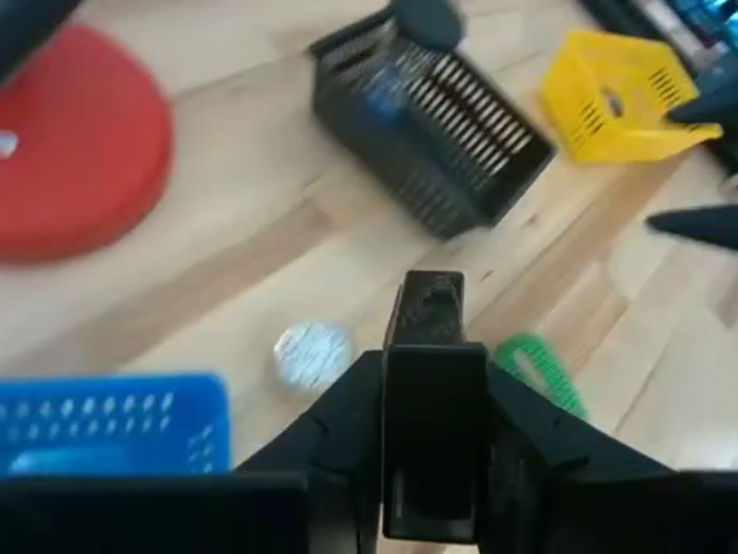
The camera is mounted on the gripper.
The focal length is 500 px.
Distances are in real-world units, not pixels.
Question: Length of the straight line joining the spot at (537, 188) and the spot at (380, 297)? A rough figure will do.
Answer: 19 centimeters

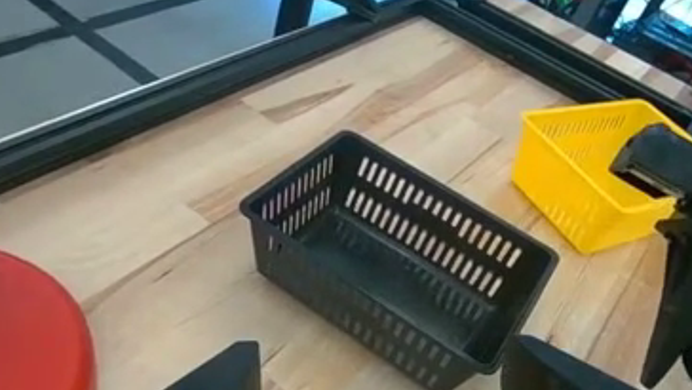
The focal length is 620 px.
Question: Length of the straight line joining the spot at (687, 320) and the spot at (288, 147)? A rough figure will do.
Answer: 29 centimeters

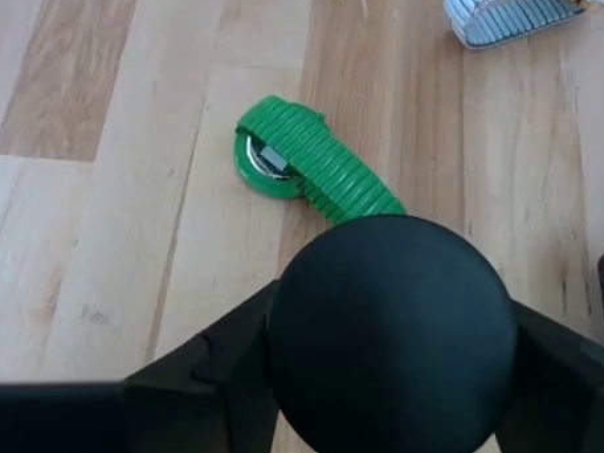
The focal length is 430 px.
Question: Length of the straight line joining the spot at (376, 318) and the spot at (114, 232)? A rough figure will do.
Answer: 15 centimeters

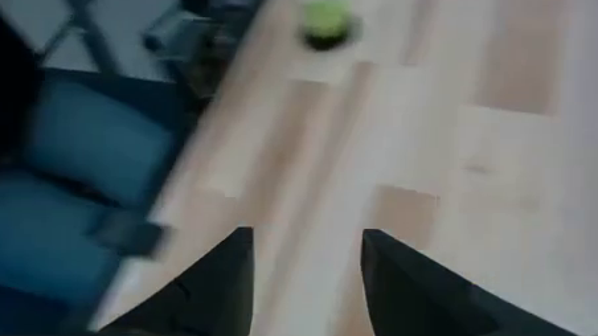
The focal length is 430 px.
Question: Length of the straight line joining the spot at (586, 311) and the spot at (188, 95)? A rough figure will do.
Answer: 28 centimeters

